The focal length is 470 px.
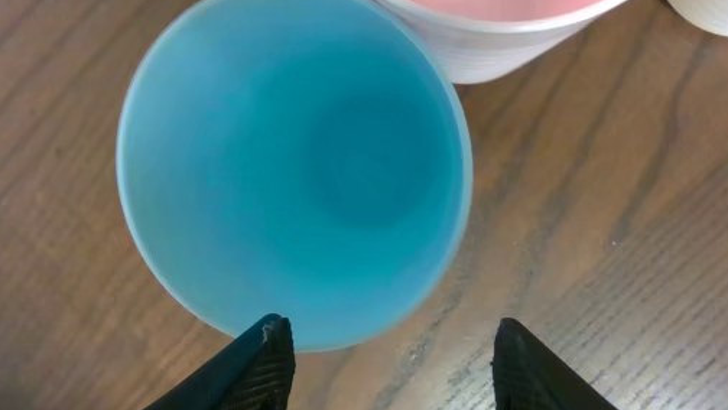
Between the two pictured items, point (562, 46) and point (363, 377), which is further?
point (363, 377)

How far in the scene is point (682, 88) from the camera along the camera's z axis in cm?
15.1

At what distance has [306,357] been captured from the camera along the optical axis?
193mm

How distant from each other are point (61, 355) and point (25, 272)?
1.61 inches

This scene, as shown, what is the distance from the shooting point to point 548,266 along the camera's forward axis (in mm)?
168

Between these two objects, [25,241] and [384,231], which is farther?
[25,241]

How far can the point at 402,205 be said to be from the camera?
0.17m

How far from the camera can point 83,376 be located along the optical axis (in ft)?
0.71

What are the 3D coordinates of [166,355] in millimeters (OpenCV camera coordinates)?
(-84, 64, 207)

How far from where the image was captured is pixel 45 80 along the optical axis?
0.20 meters

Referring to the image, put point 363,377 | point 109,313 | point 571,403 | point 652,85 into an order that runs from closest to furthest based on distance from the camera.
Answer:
point 571,403 < point 652,85 < point 363,377 < point 109,313

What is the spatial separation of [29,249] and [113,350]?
0.193ft

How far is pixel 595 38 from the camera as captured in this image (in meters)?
0.15

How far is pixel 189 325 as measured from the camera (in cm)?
20.2

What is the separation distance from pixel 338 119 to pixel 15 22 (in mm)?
151

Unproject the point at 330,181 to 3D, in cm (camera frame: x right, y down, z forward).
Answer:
(-1.2, -0.9, 17.5)

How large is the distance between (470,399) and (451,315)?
34 mm

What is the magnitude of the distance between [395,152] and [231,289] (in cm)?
7.7

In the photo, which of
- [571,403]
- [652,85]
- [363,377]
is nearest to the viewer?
[571,403]

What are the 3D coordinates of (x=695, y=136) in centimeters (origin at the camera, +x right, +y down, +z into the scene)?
(11.3, -2.3, 15.2)

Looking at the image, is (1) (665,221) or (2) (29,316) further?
(2) (29,316)

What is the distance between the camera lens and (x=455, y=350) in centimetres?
17.9

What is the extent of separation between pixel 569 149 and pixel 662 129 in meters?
0.03
